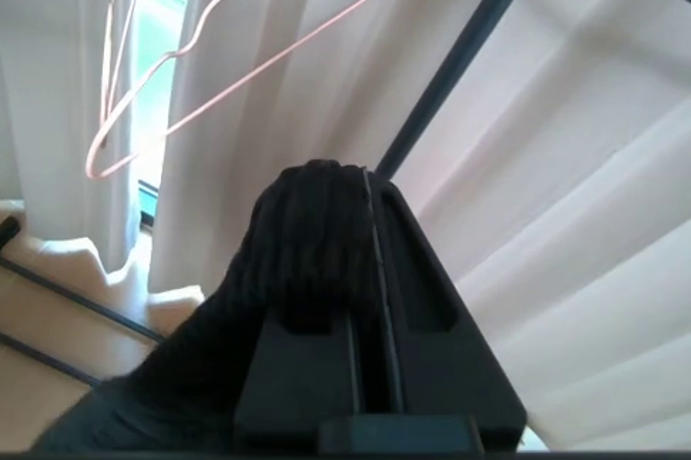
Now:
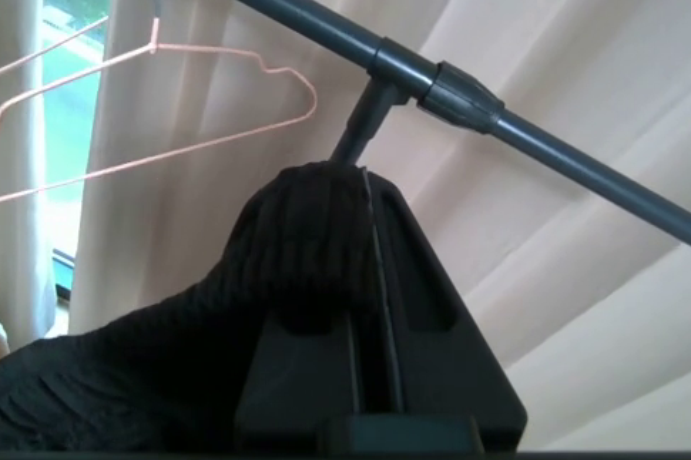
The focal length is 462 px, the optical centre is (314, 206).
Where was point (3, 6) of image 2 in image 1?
out of view
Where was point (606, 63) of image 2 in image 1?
out of view
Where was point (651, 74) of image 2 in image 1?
out of view
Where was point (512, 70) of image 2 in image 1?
out of view
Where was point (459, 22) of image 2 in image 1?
out of view
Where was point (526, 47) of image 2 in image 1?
out of view
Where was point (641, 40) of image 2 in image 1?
out of view
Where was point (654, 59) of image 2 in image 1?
out of view
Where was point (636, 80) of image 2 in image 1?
out of view
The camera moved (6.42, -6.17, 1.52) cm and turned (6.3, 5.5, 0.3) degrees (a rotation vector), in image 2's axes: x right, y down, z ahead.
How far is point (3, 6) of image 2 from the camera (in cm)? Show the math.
In image 1: out of view, so can't triangulate
Depth by eye ≈ 51.2 cm
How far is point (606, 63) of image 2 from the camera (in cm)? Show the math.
In image 1: out of view, so can't triangulate
Depth by eye ≈ 40.0 cm
